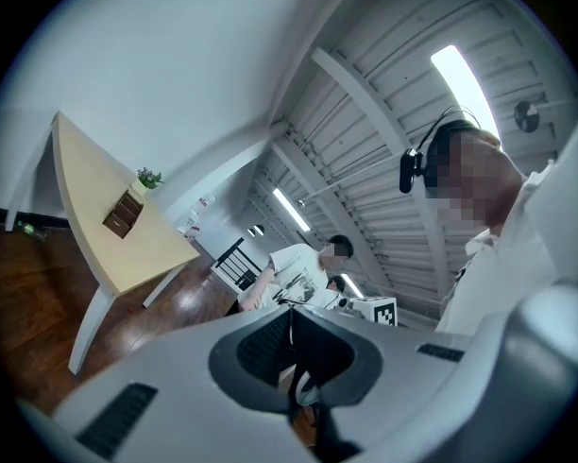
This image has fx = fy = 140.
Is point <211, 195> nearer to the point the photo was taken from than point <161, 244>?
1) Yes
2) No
2) No

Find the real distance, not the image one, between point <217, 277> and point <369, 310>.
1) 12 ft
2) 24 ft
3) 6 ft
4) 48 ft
1) 12 ft

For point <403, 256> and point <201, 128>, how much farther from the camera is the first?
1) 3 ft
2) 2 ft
1) 3 ft

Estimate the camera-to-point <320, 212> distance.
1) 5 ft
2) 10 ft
2) 10 ft

